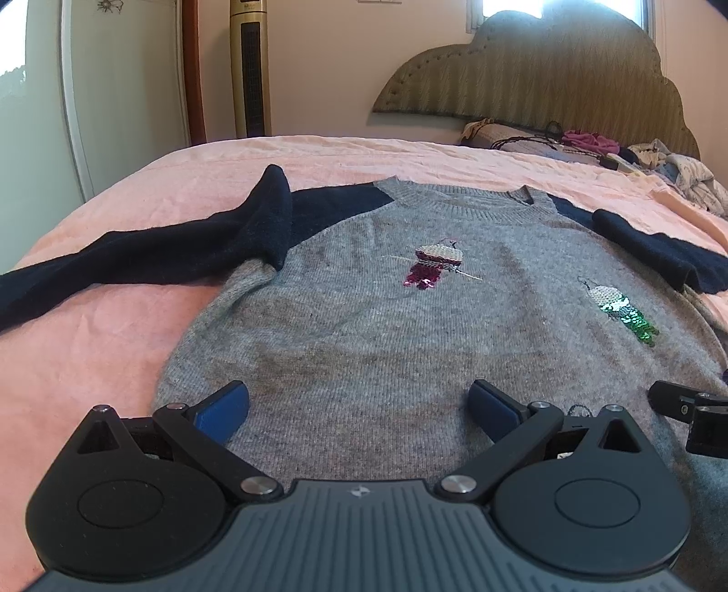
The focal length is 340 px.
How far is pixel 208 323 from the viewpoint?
16.1 centimetres

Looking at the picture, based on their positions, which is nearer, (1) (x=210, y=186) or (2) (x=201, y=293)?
(2) (x=201, y=293)

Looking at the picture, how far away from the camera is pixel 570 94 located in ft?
3.50

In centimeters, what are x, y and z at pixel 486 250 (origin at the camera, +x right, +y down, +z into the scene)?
(9.9, -4.1, 24.9)

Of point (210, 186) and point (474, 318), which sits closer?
point (474, 318)

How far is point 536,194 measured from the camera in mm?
356

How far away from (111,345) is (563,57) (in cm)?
167.5

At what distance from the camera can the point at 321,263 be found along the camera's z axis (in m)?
0.22

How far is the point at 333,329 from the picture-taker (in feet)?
0.56

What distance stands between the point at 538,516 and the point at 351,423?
0.09 meters

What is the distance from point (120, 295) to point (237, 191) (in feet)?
0.62

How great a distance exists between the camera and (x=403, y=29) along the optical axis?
38.88 inches

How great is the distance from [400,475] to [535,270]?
18.3cm

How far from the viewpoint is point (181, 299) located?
19.2 cm

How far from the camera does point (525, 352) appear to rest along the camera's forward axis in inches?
6.32

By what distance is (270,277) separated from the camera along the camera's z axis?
194 millimetres

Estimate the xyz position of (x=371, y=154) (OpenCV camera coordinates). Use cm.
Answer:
(2.0, -21.9, 47.2)

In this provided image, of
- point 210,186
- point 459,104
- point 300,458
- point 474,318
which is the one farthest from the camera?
point 459,104

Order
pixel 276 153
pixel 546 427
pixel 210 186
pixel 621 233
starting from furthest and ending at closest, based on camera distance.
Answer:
pixel 276 153
pixel 210 186
pixel 621 233
pixel 546 427

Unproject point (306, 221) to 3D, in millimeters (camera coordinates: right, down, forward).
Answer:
(-41, -66, 270)

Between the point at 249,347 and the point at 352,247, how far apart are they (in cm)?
11.4

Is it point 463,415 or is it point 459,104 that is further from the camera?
point 459,104

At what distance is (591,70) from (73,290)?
179.3 cm
